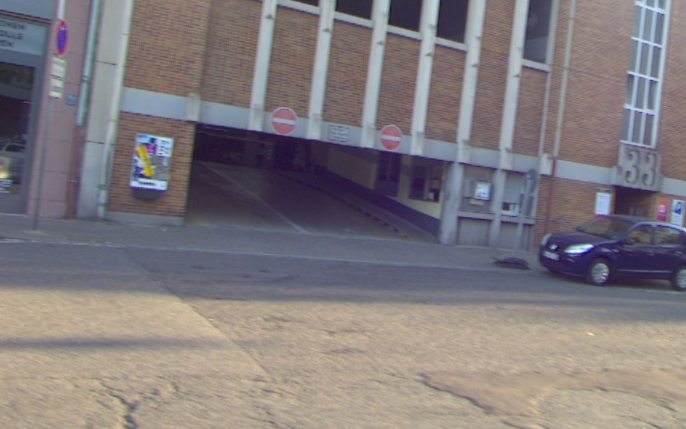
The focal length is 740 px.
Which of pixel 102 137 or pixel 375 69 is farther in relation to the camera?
pixel 375 69

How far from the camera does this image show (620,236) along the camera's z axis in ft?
50.3

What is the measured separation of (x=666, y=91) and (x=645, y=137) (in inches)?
60.0

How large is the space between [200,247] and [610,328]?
7890mm

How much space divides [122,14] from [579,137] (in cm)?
1173

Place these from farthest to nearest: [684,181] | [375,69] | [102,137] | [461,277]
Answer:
[684,181] → [375,69] → [102,137] → [461,277]

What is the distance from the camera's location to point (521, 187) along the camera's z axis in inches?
772

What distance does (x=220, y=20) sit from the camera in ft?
53.4

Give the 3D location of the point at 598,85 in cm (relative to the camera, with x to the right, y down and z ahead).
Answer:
(721, -351, 1989)

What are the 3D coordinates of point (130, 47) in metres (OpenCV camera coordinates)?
(-4.11, -3.20, 15.54)

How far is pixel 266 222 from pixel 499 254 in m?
5.77

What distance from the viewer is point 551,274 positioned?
643 inches

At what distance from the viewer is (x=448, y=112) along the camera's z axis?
18.4 metres

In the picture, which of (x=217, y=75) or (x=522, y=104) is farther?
(x=522, y=104)

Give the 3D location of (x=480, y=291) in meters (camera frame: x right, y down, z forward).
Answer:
(2.12, 1.16, 11.29)

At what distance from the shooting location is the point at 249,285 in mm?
9612

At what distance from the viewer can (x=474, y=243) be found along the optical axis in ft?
62.2

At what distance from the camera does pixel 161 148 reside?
1565 centimetres

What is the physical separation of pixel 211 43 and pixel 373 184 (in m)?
8.85

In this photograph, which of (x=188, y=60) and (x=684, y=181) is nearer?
(x=188, y=60)

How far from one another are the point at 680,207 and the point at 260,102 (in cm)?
1322

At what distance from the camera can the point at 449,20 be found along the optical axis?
25530 millimetres

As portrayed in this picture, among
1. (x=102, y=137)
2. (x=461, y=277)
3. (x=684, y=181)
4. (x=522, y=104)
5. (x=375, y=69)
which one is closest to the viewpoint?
(x=461, y=277)
